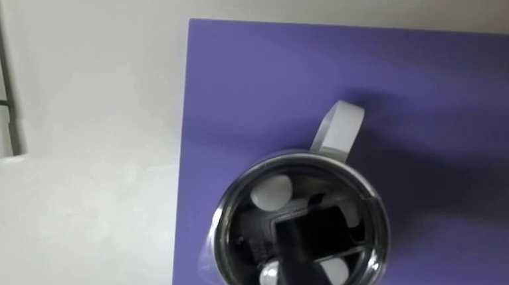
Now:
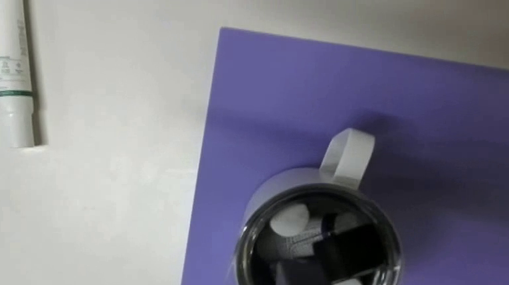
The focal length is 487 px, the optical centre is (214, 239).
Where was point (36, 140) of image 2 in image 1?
[15, 150]
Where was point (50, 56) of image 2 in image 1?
[22, 63]
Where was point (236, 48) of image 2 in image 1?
[208, 39]
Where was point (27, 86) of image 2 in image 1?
[2, 95]
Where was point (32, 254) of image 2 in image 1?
[19, 267]
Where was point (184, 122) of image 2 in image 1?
[162, 119]
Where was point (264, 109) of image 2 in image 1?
[242, 98]
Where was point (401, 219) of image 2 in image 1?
[396, 202]
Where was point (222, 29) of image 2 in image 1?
[192, 21]
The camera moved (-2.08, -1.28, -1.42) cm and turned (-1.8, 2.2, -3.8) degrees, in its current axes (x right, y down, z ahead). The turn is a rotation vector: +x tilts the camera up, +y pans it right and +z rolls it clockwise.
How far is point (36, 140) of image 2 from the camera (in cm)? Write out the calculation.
Match in image 1: (15, 150)
Lens distortion: small
Corrected for the turn = (15, 150) rotated by (1.8, -2.2, 3.8) degrees = (-2, 119)
Shift in x = -2 − 36 = -38 px
Pixels from centre = -2 − 214 = -216 px
Depth = (focal length × move right − pixels from centre × move ahead) / shift = (487 × (-2.08) − (-216) × (-1.42)) / (-38) = (-1012.96 − 306.72) / (-38) = -1319.68 / (-38) = 34.7 cm
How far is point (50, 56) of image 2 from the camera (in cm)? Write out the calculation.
Match in image 1: (22, 63)
Lens distortion: small
Corrected for the turn = (22, 63) rotated by (1.8, -2.2, 3.8) degrees = (11, 29)
Shift in x = 11 − 50 = -39 px
Pixels from centre = 11 − 214 = -203 px
Depth = (focal length × move right − pixels from centre × move ahead) / shift = (487 × (-2.08) − (-203) × (-1.42)) / (-39) = (-1012.96 − 288.26) / (-39) = -1301.22 / (-39) = 33.4 cm
